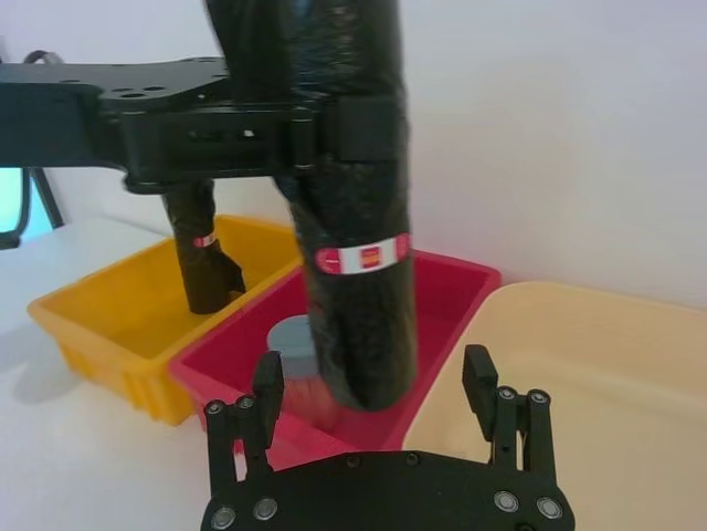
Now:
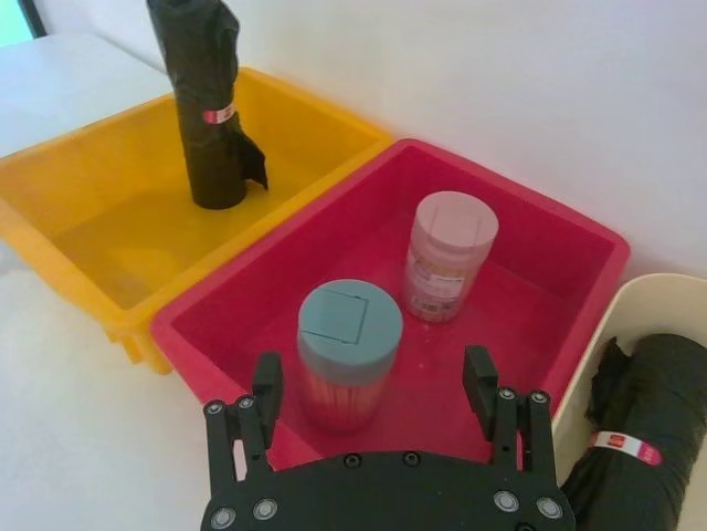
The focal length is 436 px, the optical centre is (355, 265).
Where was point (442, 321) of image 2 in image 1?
hidden
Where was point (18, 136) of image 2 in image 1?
[50, 292]
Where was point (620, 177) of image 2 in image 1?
[481, 230]
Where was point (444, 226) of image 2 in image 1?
hidden
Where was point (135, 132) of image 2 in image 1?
[144, 266]
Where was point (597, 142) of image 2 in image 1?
[458, 211]
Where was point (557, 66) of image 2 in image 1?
[419, 171]
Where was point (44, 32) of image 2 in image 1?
[62, 223]
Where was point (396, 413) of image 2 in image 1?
[356, 421]
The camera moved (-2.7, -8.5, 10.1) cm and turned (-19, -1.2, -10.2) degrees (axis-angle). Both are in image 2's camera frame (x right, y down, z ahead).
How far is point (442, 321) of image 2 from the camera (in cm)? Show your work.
Same point in image 1: hidden, so can't triangulate
Depth ≈ 30.4 cm
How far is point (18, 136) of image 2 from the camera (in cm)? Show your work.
Same point in image 1: (50, 292)
Lens distortion: small
With the camera's turn undone = (50, 292) rotated by (19, 1.2, 10.2) degrees = (60, 89)
Disparity in y = 89 − 136 = -47 px
Pixels from centre = 89 − 265 = -176 px
Depth = (focal length × move down − pixels from centre × move ahead) / disparity = (436 × (-8.5) − (-176) × 10.1) / (-47) = (-3706 − (-1777.6)) / (-47) = -1928.4 / (-47) = 41.0 cm
